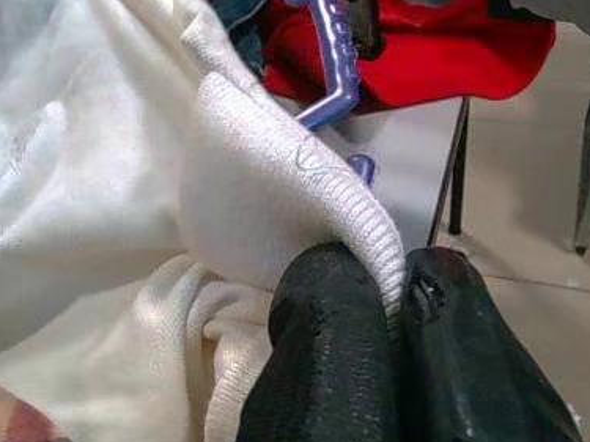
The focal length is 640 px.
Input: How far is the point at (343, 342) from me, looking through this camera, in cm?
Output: Roughly 6.6 cm from the viewpoint.
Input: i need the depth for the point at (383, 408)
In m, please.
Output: The depth is 0.060 m.
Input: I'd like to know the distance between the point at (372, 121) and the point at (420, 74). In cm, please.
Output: roughly 4.1 cm
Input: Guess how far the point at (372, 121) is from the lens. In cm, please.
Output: Roughly 33.4 cm from the viewpoint.
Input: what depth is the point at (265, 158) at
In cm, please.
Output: I'd say 9.4 cm.
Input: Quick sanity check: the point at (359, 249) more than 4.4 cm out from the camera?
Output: Yes.
